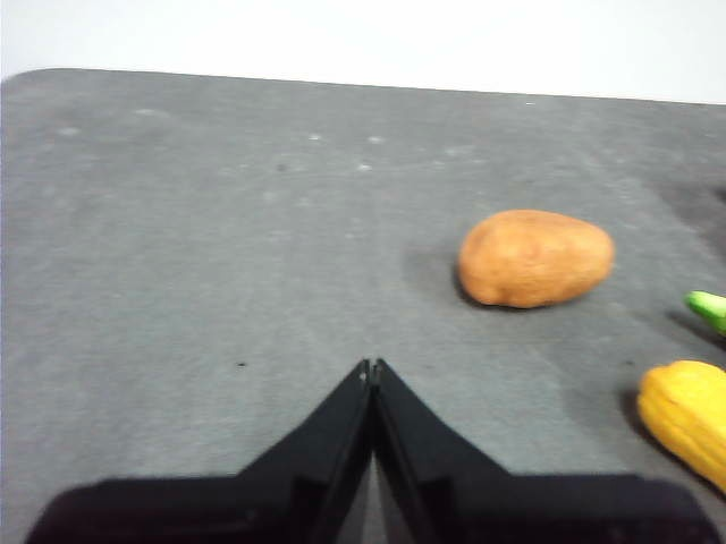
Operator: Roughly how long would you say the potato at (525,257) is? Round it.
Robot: Approximately 0.09 meters.
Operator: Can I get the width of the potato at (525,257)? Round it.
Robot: Around 0.06 meters, I'd say.
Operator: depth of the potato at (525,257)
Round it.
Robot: 0.30 meters or so.
